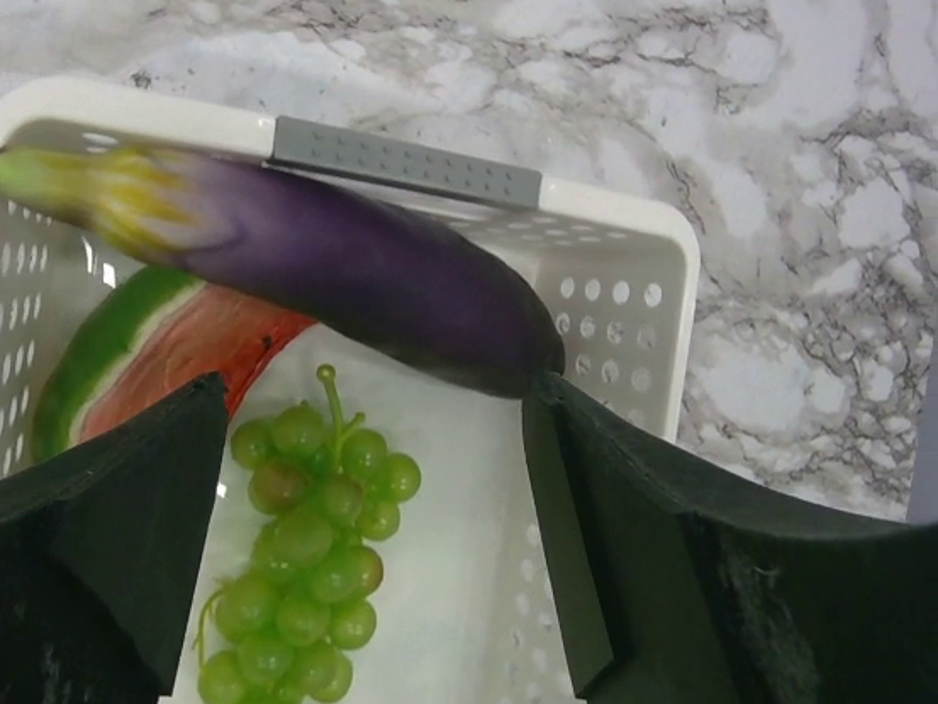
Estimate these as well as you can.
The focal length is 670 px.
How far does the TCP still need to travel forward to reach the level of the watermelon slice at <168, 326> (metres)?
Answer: roughly 0.042m
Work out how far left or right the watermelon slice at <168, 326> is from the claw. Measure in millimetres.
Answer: left by 64mm
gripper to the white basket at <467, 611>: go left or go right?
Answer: right
